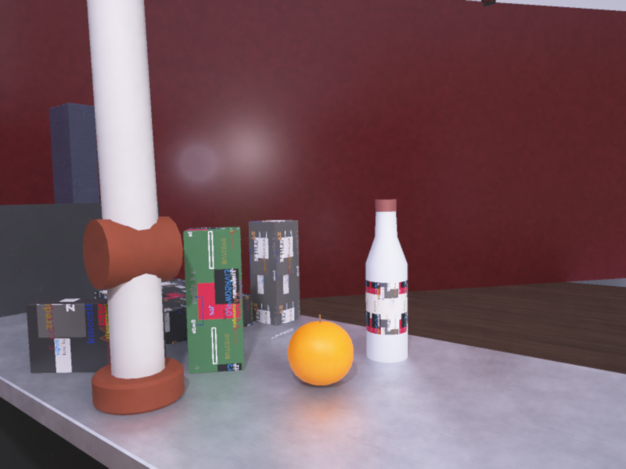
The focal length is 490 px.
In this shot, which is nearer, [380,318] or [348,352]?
[348,352]

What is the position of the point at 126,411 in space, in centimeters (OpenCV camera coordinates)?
(-20.5, 19.5, 54.2)

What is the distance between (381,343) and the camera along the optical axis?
0.701 metres

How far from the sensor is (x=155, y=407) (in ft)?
1.813

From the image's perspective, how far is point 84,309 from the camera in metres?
0.677

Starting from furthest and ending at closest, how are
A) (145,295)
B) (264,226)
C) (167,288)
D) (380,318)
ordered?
(167,288) > (264,226) > (380,318) > (145,295)

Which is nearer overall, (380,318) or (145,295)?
(145,295)

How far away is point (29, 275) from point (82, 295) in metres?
0.128

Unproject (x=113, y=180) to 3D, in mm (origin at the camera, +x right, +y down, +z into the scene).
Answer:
(-221, -60, 547)

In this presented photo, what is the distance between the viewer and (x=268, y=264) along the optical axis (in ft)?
3.001

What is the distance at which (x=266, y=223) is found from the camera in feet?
2.984

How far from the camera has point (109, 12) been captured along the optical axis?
0.539m

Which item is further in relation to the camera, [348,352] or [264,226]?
[264,226]

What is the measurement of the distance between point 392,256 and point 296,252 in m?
0.292

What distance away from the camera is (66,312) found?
0.678 metres

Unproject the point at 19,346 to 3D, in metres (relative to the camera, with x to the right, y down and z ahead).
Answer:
(-0.483, 0.185, 0.813)

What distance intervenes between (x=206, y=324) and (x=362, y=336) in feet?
0.939

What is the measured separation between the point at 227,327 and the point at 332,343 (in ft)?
0.527

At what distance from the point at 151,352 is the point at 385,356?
32.0 centimetres

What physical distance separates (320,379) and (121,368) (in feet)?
0.757

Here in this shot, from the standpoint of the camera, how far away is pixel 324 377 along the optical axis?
59.4 cm

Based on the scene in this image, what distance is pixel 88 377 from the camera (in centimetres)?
66.6

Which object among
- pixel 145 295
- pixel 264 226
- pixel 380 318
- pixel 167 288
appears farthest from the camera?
pixel 167 288
